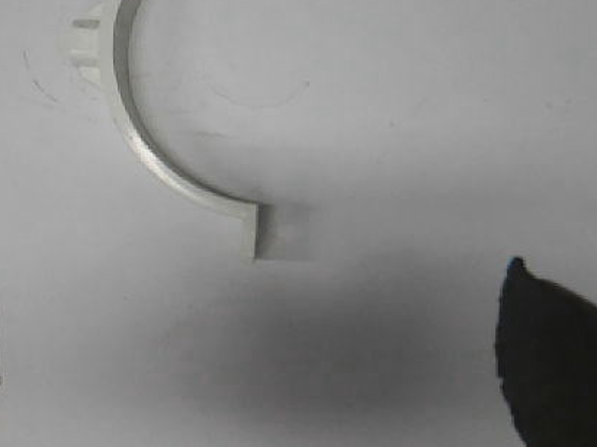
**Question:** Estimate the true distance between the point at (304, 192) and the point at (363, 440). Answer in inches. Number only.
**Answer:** 3.7

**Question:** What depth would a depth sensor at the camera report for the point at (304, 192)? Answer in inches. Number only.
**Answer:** 10.6

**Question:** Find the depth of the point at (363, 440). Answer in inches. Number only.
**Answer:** 10.7

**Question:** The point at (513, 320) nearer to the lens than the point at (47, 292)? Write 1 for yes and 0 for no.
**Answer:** 1

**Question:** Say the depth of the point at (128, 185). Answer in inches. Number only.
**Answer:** 10.6

